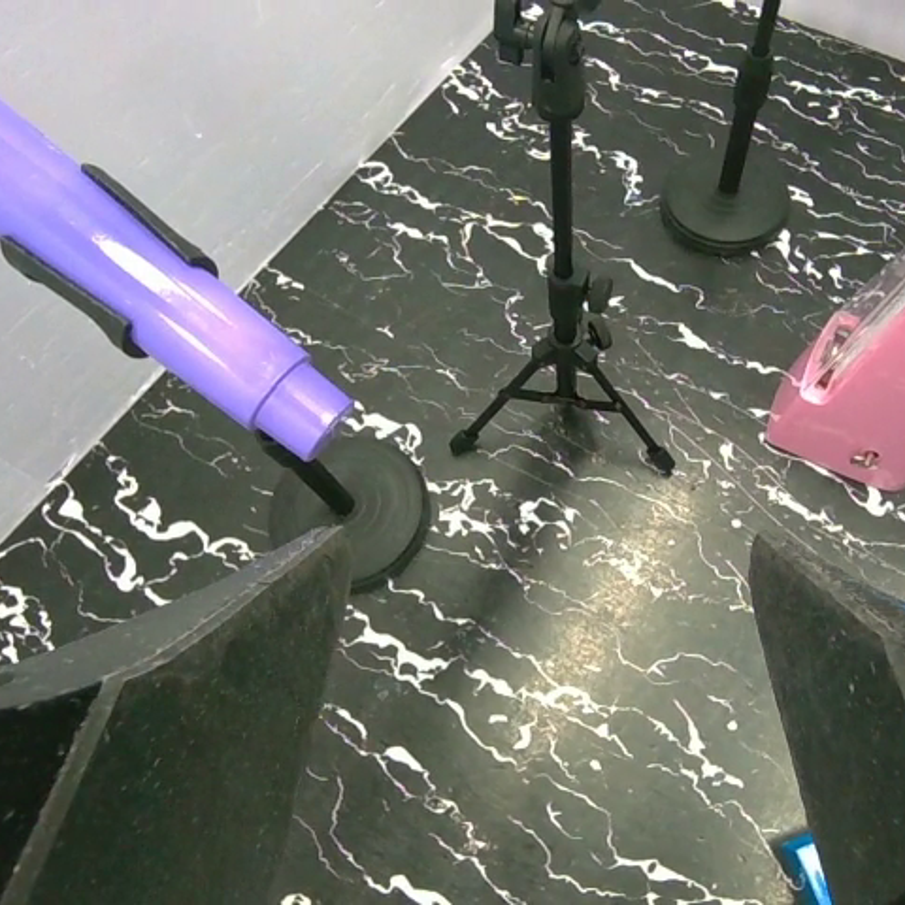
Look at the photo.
Question: Seen through the front of a slide of this image, which side holds the purple microphone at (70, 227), right or left?
1) right
2) left
Answer: 2)

Question: In a left-right flipped copy of this image, is the gripper to the right or left of the purple microphone?
1) right
2) left
Answer: 2)

